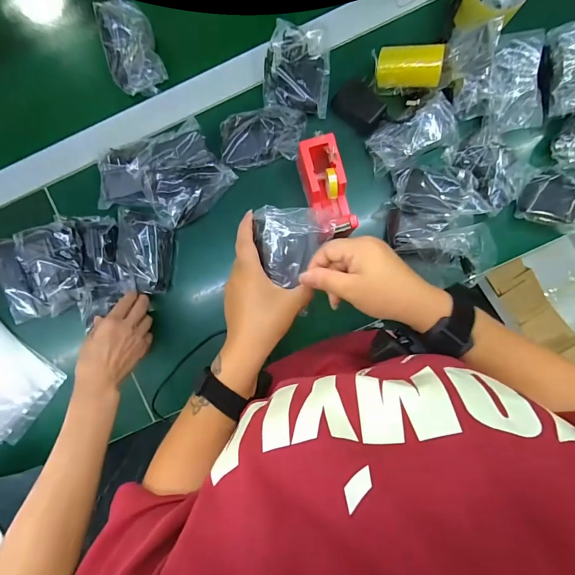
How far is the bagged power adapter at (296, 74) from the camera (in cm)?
50.6
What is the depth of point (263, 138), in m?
0.481
